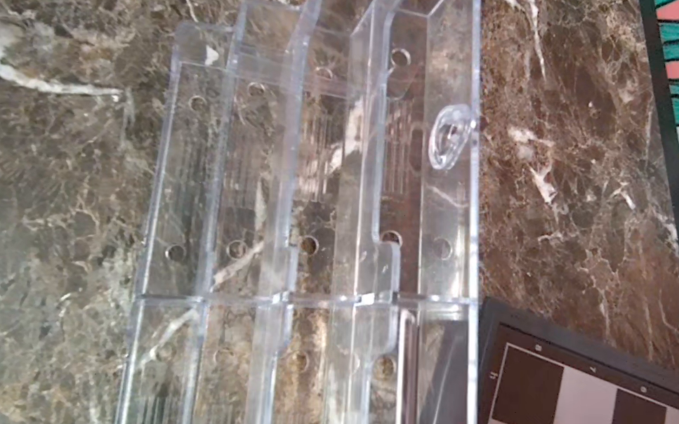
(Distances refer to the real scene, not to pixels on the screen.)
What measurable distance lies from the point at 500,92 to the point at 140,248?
0.609ft

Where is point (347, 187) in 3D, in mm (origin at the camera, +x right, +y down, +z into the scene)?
(6, -10, 219)

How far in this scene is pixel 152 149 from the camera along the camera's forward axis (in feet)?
0.711

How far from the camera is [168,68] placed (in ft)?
0.739

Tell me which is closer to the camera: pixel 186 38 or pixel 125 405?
pixel 125 405

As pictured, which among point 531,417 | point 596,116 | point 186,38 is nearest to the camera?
point 531,417

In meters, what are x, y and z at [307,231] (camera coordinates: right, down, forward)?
(-0.012, 0.008, 0.215)

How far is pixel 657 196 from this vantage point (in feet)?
0.813

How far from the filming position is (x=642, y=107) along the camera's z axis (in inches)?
10.22

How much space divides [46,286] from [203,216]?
0.194 feet

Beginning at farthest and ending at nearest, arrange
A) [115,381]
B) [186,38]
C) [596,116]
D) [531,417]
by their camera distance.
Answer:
[596,116], [186,38], [115,381], [531,417]

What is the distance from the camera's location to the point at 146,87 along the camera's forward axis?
0.222 m

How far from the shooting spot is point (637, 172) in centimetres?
24.9

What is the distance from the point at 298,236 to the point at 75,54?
0.115m

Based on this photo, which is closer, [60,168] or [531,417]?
[531,417]

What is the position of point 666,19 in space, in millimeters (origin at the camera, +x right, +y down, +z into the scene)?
(229, -127, 297)

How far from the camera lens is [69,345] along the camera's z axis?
0.647 feet

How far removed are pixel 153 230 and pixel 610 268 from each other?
0.730 feet

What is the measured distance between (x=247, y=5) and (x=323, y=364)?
0.158 metres

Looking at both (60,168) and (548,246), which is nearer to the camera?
(60,168)

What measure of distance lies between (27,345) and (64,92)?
0.094 m

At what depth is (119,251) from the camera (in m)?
0.206

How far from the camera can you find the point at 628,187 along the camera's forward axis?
246 mm
